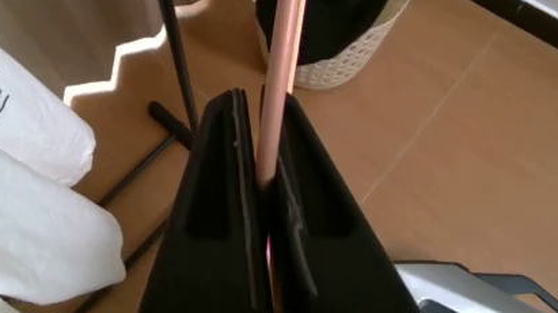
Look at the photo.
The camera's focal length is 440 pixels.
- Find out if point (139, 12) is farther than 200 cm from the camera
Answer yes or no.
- no
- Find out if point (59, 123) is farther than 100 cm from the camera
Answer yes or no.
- no
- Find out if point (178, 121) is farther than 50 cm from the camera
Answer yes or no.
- yes
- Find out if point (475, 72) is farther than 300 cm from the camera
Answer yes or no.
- no
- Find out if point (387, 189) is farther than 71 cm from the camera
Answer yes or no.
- yes
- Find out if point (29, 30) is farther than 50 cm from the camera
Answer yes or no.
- yes
